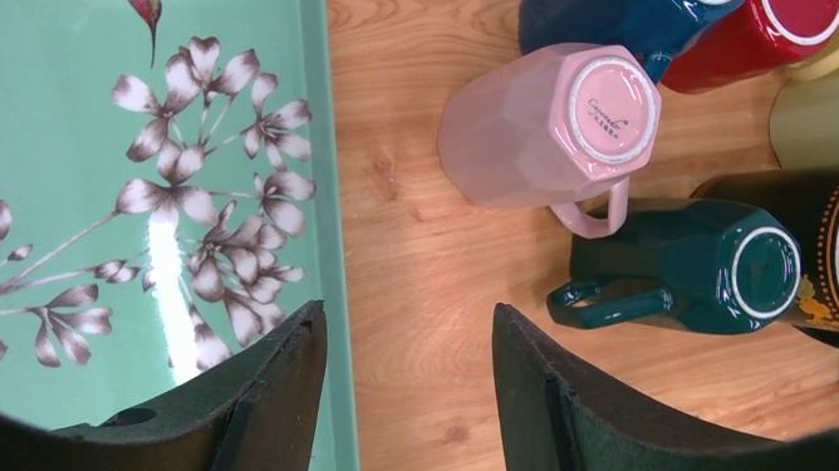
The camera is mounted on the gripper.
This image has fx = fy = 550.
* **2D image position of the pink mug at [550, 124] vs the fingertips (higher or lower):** Higher
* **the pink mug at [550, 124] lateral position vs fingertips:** 61 millimetres right
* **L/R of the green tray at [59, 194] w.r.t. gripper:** Left
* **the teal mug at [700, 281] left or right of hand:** Right
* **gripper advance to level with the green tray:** 108 millimetres
